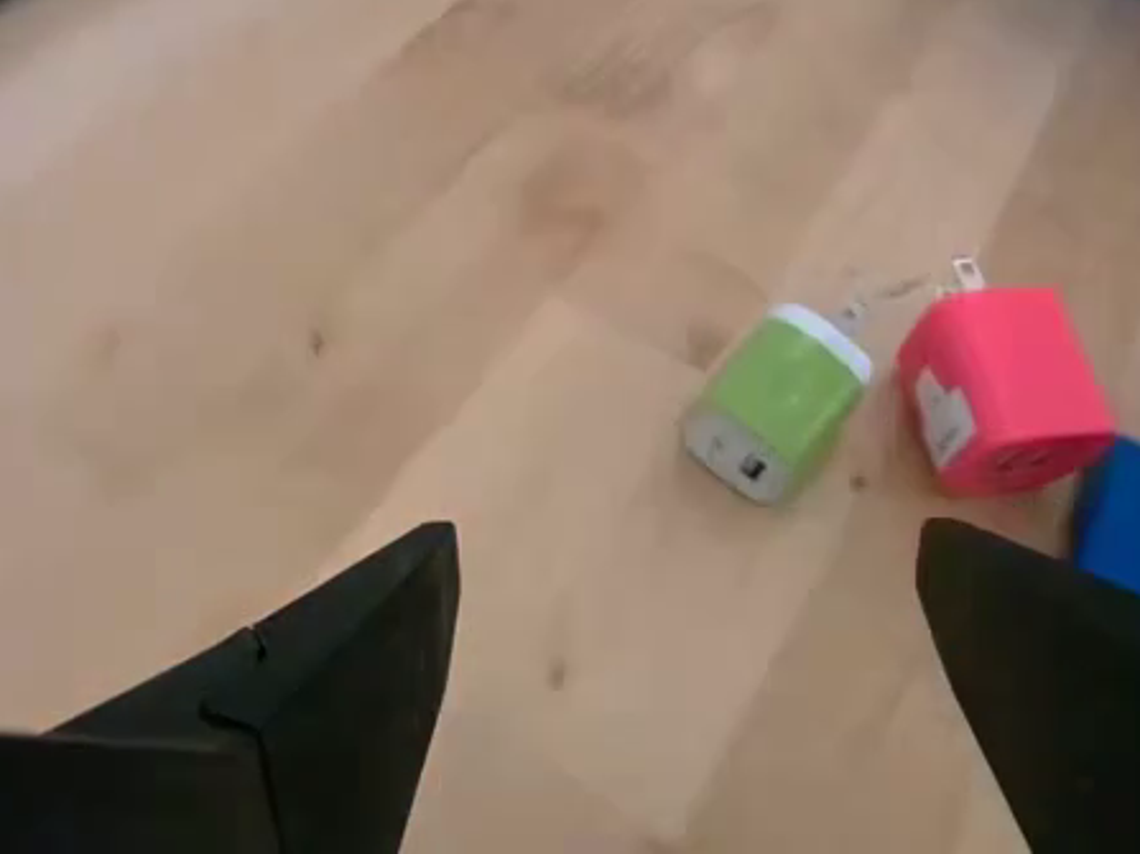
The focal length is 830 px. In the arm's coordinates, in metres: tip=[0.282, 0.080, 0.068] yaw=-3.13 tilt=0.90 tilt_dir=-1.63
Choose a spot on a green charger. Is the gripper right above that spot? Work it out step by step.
Green charger: at (779, 406)
Spot straight below the gripper: (631, 680)
Offset right in the picture ≈ 0.029 m
Offset up in the picture ≈ 0.051 m
Picture right, in the arm's axes = (cos(yaw), sin(yaw)) = (cos(-3.13), sin(-3.13)) = (-1.000, -0.012)
Picture up, in the arm's axes = (-sin(yaw), cos(yaw)) = (0.012, -1.000)
Move = offset right × picture right + offset up × picture up = 0.029 × (-1.000, -0.012) + 0.051 × (0.012, -1.000) = (-0.028, -0.051) m
New position = tip + move = (0.282, 0.080) + (-0.028, -0.051) = (0.254, 0.029) m
Length of the move = √((-0.028)² + (-0.051)²) = 0.058 m
Lined up (within 0.02 m)? 0.058 ≥ 0.02, so no
